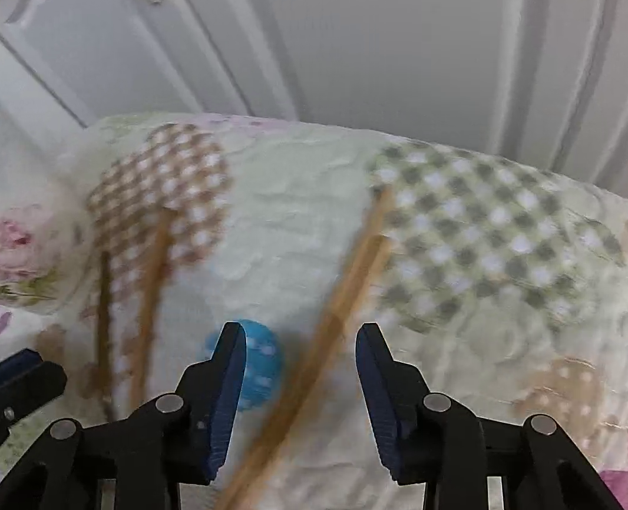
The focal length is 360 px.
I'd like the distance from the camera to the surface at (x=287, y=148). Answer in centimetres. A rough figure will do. 20
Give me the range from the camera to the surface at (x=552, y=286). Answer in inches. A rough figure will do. 5
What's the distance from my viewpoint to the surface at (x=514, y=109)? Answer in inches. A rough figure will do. 14
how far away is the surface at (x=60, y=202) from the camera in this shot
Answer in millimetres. 181
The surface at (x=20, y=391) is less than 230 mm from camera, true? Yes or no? Yes.
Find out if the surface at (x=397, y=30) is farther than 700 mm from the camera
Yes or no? No.
